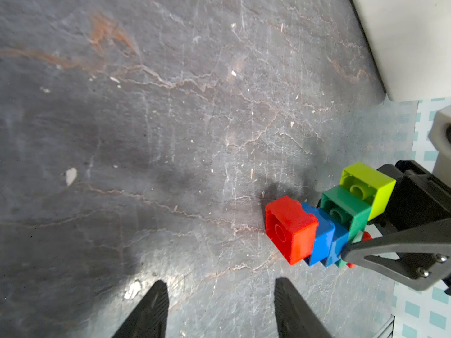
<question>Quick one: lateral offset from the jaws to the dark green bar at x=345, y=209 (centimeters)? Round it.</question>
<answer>Right: 10 cm.</answer>
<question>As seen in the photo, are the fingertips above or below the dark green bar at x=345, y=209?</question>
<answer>Below.</answer>
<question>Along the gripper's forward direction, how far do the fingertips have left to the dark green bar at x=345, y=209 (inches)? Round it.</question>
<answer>About 3 in.</answer>
